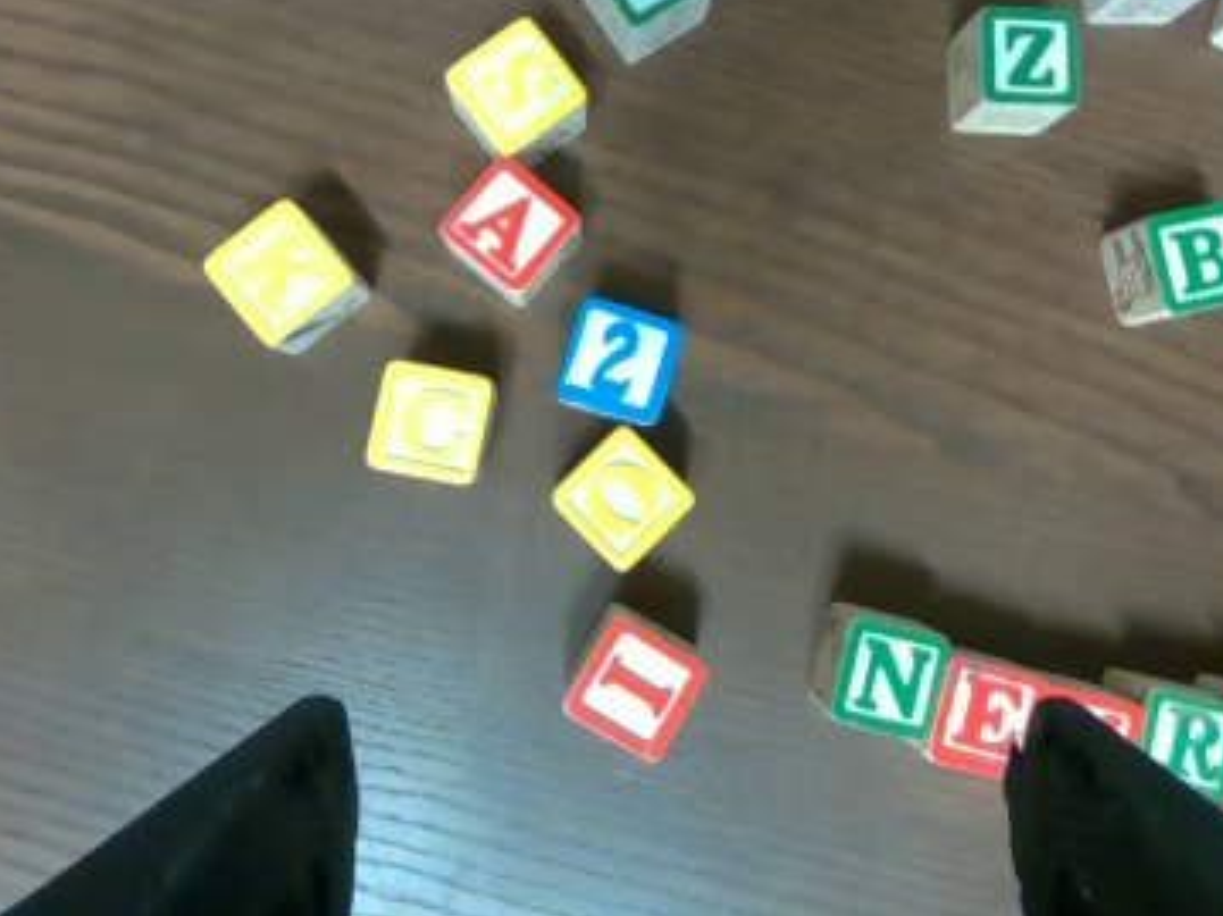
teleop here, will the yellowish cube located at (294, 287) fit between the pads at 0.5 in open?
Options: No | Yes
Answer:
No
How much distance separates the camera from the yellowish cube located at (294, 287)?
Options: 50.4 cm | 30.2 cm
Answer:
30.2 cm
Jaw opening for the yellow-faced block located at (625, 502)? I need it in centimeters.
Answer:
3.0 cm
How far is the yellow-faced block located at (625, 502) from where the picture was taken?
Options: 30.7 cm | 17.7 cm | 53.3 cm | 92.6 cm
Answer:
30.7 cm
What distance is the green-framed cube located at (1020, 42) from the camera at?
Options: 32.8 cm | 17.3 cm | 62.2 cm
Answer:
32.8 cm
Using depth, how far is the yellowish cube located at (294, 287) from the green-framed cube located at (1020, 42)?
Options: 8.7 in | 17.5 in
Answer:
8.7 in
